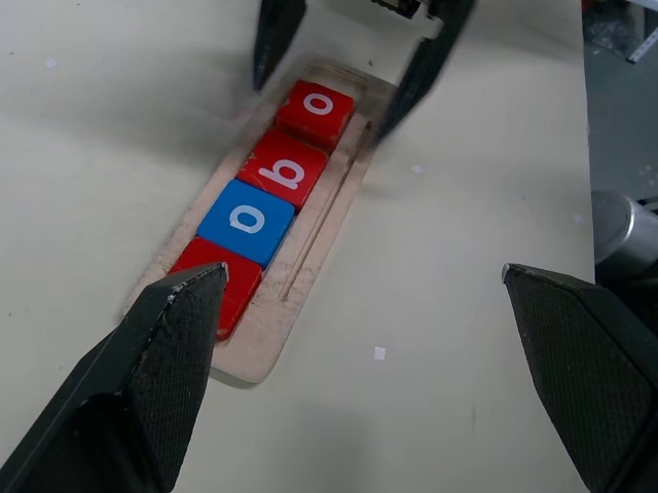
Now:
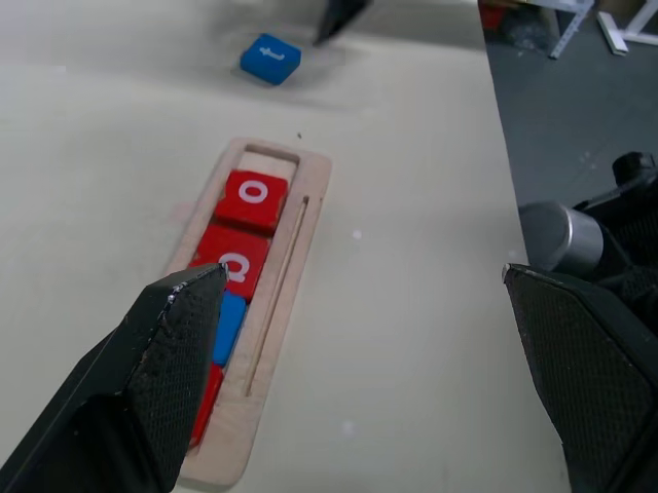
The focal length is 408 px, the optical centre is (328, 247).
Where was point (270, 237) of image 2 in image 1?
[329, 153]
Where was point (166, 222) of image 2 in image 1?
[224, 121]
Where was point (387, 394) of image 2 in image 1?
[426, 329]
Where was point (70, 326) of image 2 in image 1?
[117, 202]
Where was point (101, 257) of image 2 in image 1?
[155, 143]
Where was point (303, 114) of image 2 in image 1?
[378, 41]
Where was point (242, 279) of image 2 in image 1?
[294, 187]
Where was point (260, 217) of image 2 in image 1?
[322, 129]
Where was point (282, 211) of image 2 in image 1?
[345, 127]
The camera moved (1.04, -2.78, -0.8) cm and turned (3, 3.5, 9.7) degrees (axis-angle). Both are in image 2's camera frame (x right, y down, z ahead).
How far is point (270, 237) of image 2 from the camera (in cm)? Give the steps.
In image 1: (329, 153)
Lens distortion: small
Corrected for the turn = (329, 153) rotated by (-3, -3.5, -9.7) degrees = (290, 178)
Parallax in y = 178 - 237 = -59 px
Pixels from centre = 178 - 247 = -69 px
Depth = (focal length × move down - pixels from centre × move ahead) / parallax = (408 × (-2.78) - (-69) × (-0.8)) / (-59) = (-1134.24 - 55.2) / (-59) = -1189.44 / (-59) = 20.2 cm
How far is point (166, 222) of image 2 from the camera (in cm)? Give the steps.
In image 1: (224, 121)
Lens distortion: small
Corrected for the turn = (224, 121) rotated by (-3, -3.5, -9.7) degrees = (181, 163)
Parallax in y = 163 - 222 = -59 px
Pixels from centre = 163 - 247 = -84 px
Depth = (focal length × move down - pixels from centre × move ahead) / parallax = (408 × (-2.78) - (-84) × (-0.8)) / (-59) = (-1134.24 - 67.2) / (-59) = -1201.44 / (-59) = 20.4 cm
